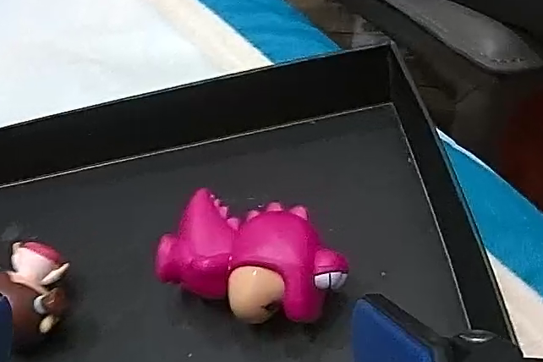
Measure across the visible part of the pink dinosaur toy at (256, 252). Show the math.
Real size ≈ 4.0 cm
Edges: (230, 306), (280, 204)
Size in pixels = sqrt((280 - 230)^2 + (306 - 204)^2) = 114 px
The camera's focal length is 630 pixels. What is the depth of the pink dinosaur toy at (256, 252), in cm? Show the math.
Distance from the camera = focal length * real size / size in pixels = 630 * 4.0 / 114 = 22.1 cm
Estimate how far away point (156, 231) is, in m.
0.270
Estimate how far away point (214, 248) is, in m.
0.222
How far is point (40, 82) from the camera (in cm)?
36.9
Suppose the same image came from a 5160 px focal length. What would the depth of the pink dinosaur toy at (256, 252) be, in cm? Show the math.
Distance from the camera = focal length * real size / size in pixels = 5160 * 4.0 / 114 = 181.1 cm
